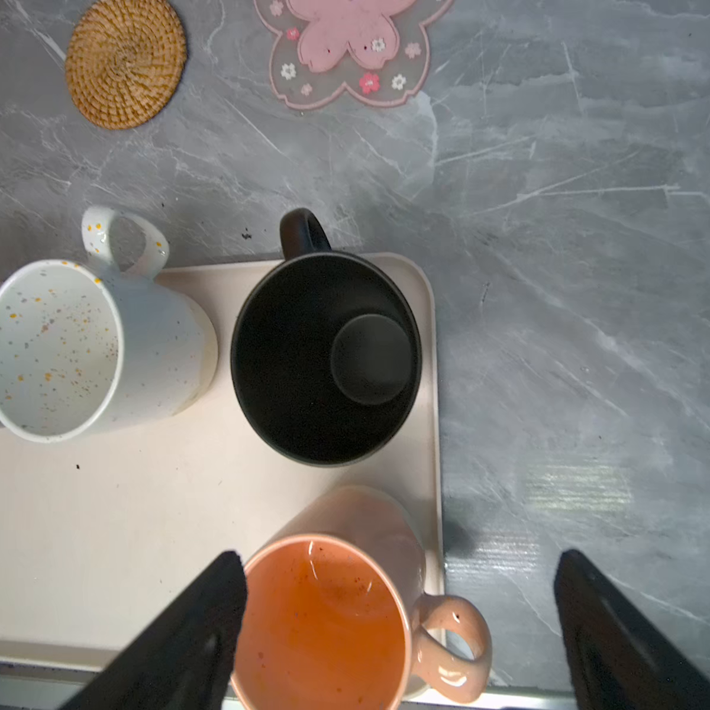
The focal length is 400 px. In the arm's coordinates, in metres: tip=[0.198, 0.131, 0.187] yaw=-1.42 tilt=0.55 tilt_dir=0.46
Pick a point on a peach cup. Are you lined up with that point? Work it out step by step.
Peach cup: at (324, 620)
Where the gripper would land: (443, 437)
Offset right in the image: about -0.073 m
Offset up in the image: about -0.102 m
Image right, in the arm's axes = (cos(yaw), sin(yaw)) = (cos(-1.42), sin(-1.42)) = (0.150, -0.989)
Image up, in the arm's axes = (-sin(yaw), cos(yaw)) = (0.989, 0.150)
Move = offset right * image right + offset up * image up = -0.073 * (0.150, -0.989) + (-0.102) * (0.989, 0.150) = (-0.112, 0.057) m
New position = tip + move = (0.198, 0.131) + (-0.112, 0.057) = (0.086, 0.188) m
Distance to move = sqrt((-0.112)^2 + 0.057^2) = 0.126 m
Lined up (within 0.02 m)? 0.126 >= 0.02, so no
